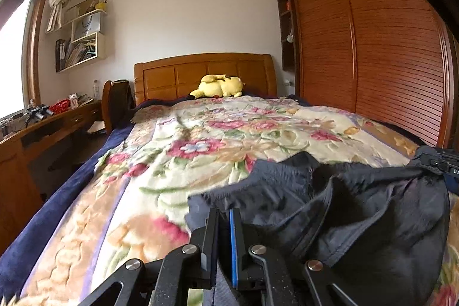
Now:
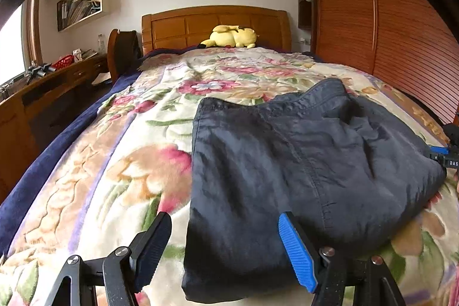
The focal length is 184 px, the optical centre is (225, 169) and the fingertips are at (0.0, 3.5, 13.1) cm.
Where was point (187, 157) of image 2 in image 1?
[176, 228]
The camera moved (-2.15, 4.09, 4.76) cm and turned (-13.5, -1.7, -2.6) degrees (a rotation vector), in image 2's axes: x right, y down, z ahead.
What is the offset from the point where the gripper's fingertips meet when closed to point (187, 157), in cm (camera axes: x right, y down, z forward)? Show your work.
In image 1: (176, 228)
Lens distortion: too large to triangulate
Depth by eye ≈ 25.4 cm
Right of the camera = (x - centre x) · depth / focal length = (187 - 225) · 25.4 / 184 = -5.2 cm
Down from the camera = (y - centre y) · depth / focal length = (157 - 169) · 25.4 / 184 = -1.7 cm
Offset = (right, down, depth) - fingertips = (-5.2, -1.7, 25.4) - (0.0, 3.5, 13.1) = (-5.2, -5.2, 12.3) cm
Between the fingers? no
